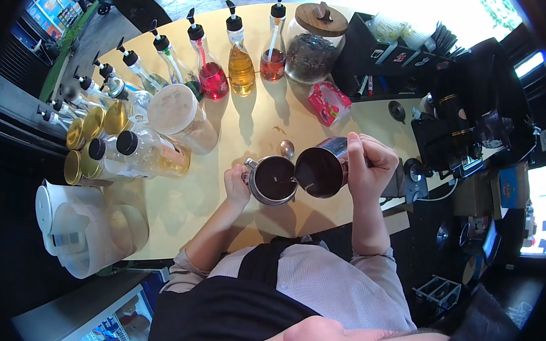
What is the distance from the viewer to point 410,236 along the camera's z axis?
151.4cm

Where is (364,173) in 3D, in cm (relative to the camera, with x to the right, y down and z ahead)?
(10.4, 0.4, 20.1)

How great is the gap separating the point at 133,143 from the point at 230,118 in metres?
0.289

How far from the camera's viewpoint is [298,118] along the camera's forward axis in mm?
509

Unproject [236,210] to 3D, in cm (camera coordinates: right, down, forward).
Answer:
(-7.7, 8.6, 39.8)

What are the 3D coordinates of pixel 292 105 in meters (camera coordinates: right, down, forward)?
(0.055, -0.180, 0.512)

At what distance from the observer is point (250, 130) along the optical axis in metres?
0.496

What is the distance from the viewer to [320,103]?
49.2 centimetres

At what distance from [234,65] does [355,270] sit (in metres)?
0.475

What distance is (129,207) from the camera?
42.1cm

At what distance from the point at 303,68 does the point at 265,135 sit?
21.1 centimetres

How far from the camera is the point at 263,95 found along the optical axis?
0.508 m

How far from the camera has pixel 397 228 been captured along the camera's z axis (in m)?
1.176

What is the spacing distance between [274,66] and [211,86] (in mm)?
172

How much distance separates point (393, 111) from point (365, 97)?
0.133m

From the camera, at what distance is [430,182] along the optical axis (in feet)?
1.700

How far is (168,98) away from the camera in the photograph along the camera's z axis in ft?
0.902

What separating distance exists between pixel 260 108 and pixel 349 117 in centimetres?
26.2
